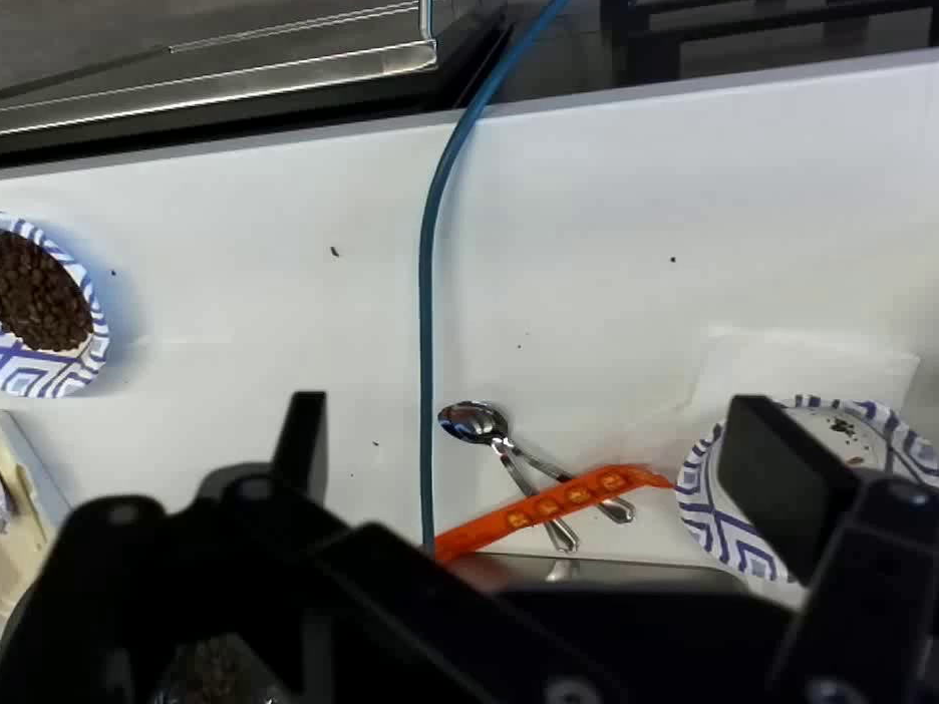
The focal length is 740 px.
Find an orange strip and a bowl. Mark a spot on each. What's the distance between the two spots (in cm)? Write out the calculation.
Orange strip: pixel (608, 481), depth ≈ 52.9 cm
Bowl: pixel (33, 374), depth ≈ 57.4 cm
Offset in the image plane ≈ 44.0 cm
Depth offset = 57.4 − 52.9 = 4.5 cm
Straight-line distance = √(offset in the image plane² + depth offset²) = √(44.0² + 4.5²) = 44.2 cm
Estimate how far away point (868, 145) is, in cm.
39.6
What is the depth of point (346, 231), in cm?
48.6
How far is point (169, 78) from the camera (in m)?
0.528
